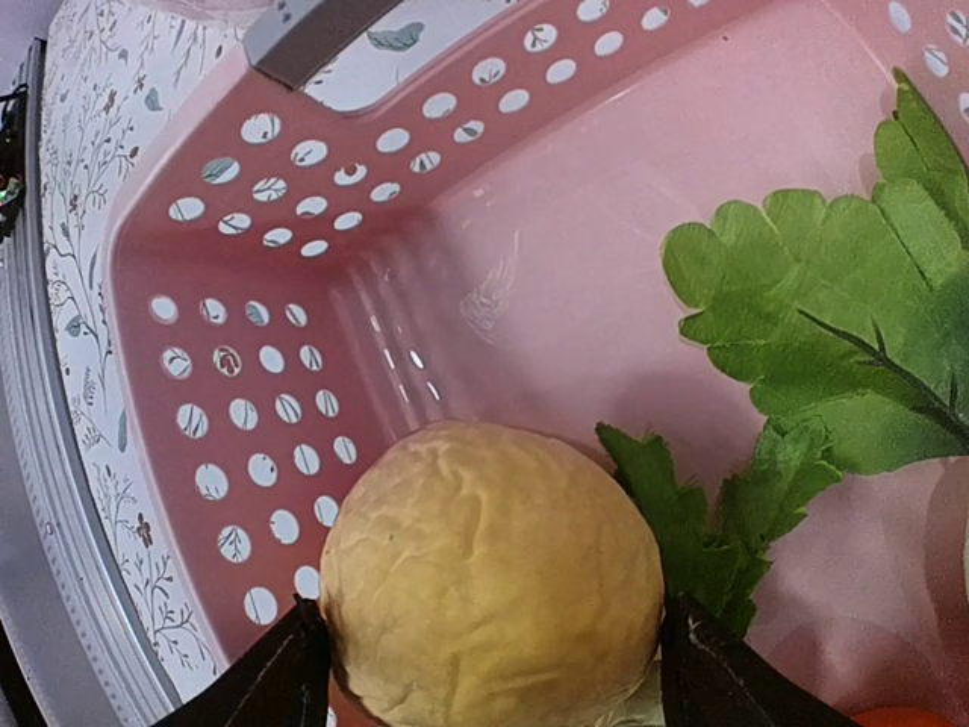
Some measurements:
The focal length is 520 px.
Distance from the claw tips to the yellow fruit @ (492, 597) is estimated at three centimetres.
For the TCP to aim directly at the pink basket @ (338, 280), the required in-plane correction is five centimetres left and four centimetres up.
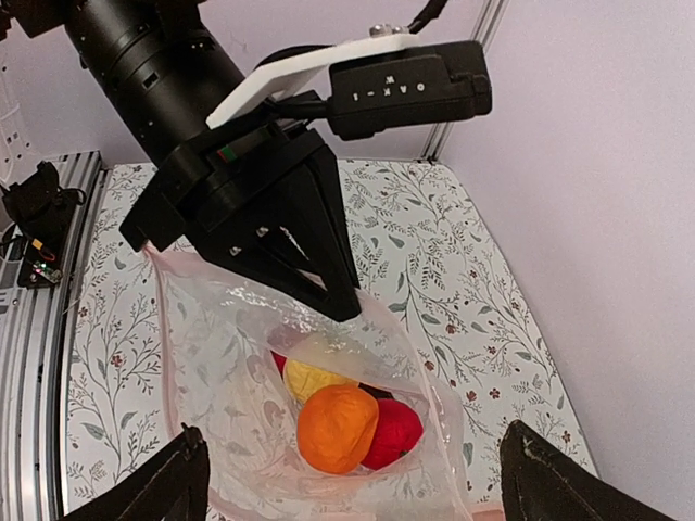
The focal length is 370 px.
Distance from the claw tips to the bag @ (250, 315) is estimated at twelve centimetres.
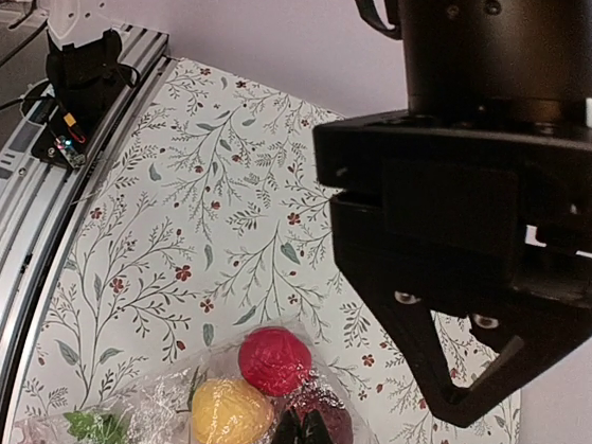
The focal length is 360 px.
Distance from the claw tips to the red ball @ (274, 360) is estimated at twenty-five centimetres.
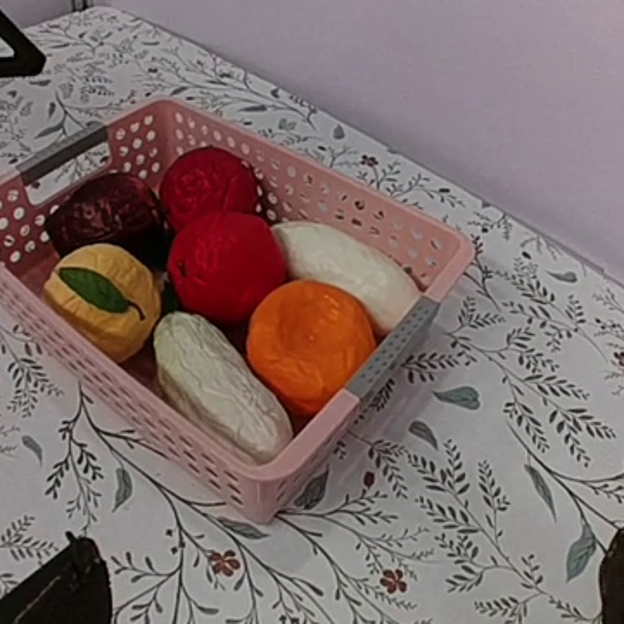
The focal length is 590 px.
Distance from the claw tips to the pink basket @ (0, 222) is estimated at thirty-eight centimetres.
